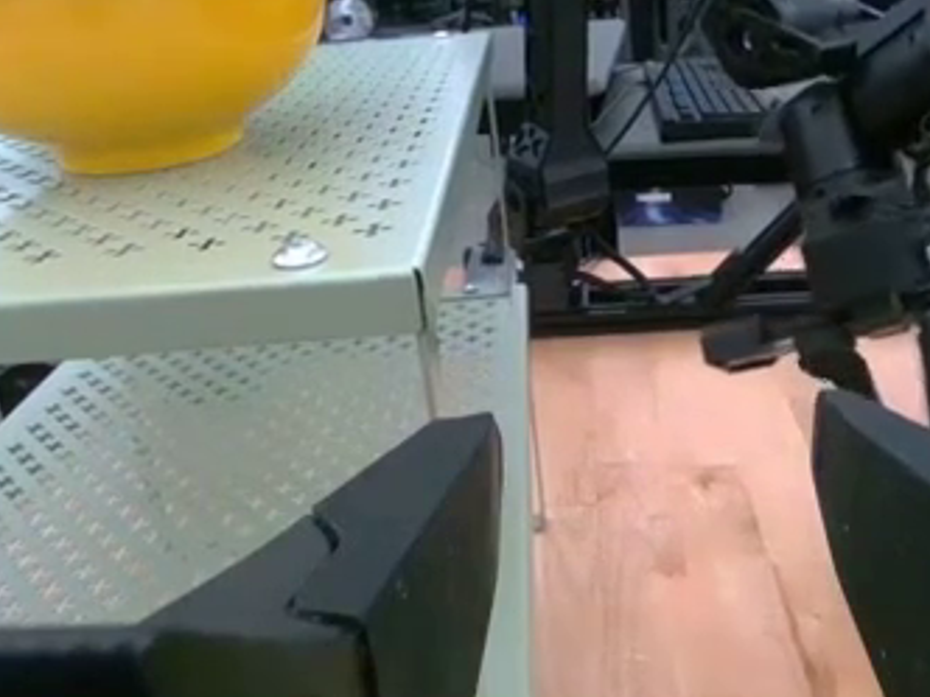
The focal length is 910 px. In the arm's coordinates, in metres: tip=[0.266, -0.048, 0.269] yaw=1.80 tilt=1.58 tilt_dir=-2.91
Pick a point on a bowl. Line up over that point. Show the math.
Bowl: at (105, 48)
Spot straight below the gripper: (648, 424)
Offset right in the image: about -0.112 m
Offset up in the image: about 0.109 m
Image right, in the arm's axes = (cos(yaw), sin(yaw)) = (cos(1.80), sin(1.80)) = (-0.227, 0.974)
Image up, in the arm's axes = (-sin(yaw), cos(yaw)) = (-0.974, -0.227)
Move = offset right * image right + offset up * image up = -0.112 * (-0.227, 0.974) + 0.109 * (-0.974, -0.227) = (-0.081, -0.134) m
Target = tip + move = (0.266, -0.048) + (-0.081, -0.134) = (0.185, -0.182) m
Length of the move = sqrt((-0.081)^2 + (-0.134)^2) = 0.157 m
Already lined up (within 0.02 m)? 0.157 >= 0.02, so no
